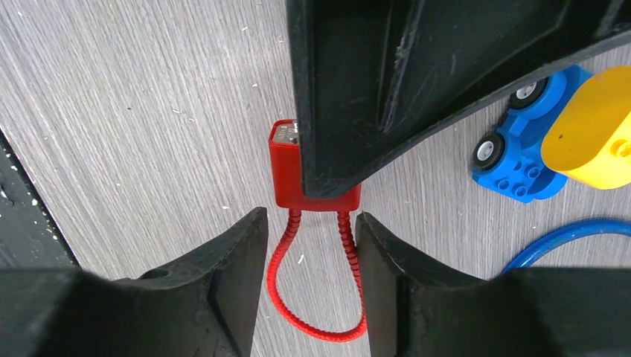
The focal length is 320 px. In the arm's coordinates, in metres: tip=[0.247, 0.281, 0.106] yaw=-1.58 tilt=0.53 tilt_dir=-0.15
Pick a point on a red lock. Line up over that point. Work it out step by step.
Red lock: at (292, 200)
Spot straight below the gripper: (302, 157)
Error right in the image ≈ -0.008 m
Error up in the image ≈ 0.019 m (measured in the arm's xy plane; from this camera angle, the point appears below the landing spot)
Image right, in the arm's axes = (cos(yaw), sin(yaw)) = (cos(-1.58), sin(-1.58)) = (-0.009, -1.000)
Image up, in the arm's axes = (-sin(yaw), cos(yaw)) = (1.000, -0.009)
Move = error right × image right + error up × image up = -0.008 × (-0.009, -1.000) + 0.019 × (1.000, -0.009) = (0.019, 0.008) m
New position = tip + move = (0.247, 0.281) + (0.019, 0.008) = (0.266, 0.289) m
Length of the move = √(0.019² + 0.008²) = 0.021 m
Already lined up (within 0.02 m)? 0.021 ≥ 0.02, so no
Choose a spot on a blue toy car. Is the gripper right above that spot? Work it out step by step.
Blue toy car: at (511, 171)
Spot straight below the gripper: (302, 157)
Error right in the image ≈ 0.149 m
Error up in the image ≈ -0.006 m
Image right, in the arm's axes = (cos(yaw), sin(yaw)) = (cos(-1.58), sin(-1.58)) = (-0.009, -1.000)
Image up, in the arm's axes = (-sin(yaw), cos(yaw)) = (1.000, -0.009)
Move = error right × image right + error up × image up = 0.149 × (-0.009, -1.000) + (-0.006) × (1.000, -0.009) = (-0.007, -0.149) m
New position = tip + move = (0.247, 0.281) + (-0.007, -0.149) = (0.240, 0.132) m
Length of the move = √((-0.007)² + (-0.149)²) = 0.149 m
Lined up (within 0.02 m)? 0.149 ≥ 0.02, so no
